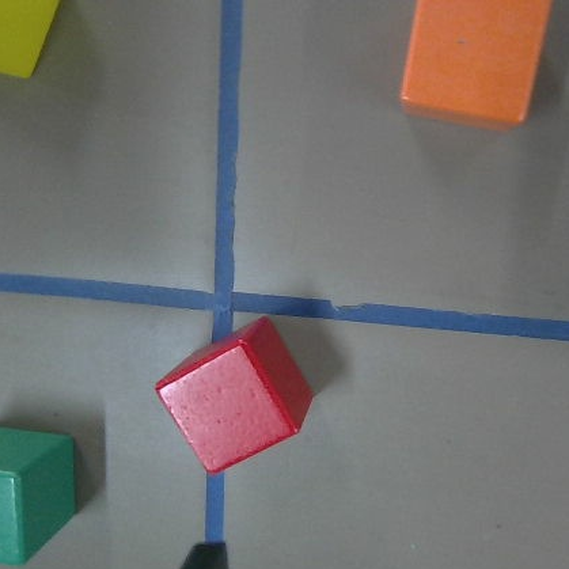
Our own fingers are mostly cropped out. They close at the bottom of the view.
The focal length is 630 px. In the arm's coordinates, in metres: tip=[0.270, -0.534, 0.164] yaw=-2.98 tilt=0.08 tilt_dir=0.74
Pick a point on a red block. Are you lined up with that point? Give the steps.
Red block: pixel (234, 393)
Where the gripper would land: (414, 389)
Offset right in the image ≈ -0.079 m
Offset up in the image ≈ 0.011 m
Image right, in the arm's axes = (cos(yaw), sin(yaw)) = (cos(-2.98), sin(-2.98)) = (-0.987, -0.161)
Image up, in the arm's axes = (-sin(yaw), cos(yaw)) = (0.161, -0.987)
Move = offset right × image right + offset up × image up = -0.079 × (-0.987, -0.161) + 0.011 × (0.161, -0.987) = (0.080, 0.002) m
Goal = tip + move = (0.270, -0.534) + (0.080, 0.002) = (0.350, -0.532) m
Distance to move = √(0.080² + 0.002²) = 0.080 m
Lined up (within 0.02 m)? 0.080 ≥ 0.02, so no
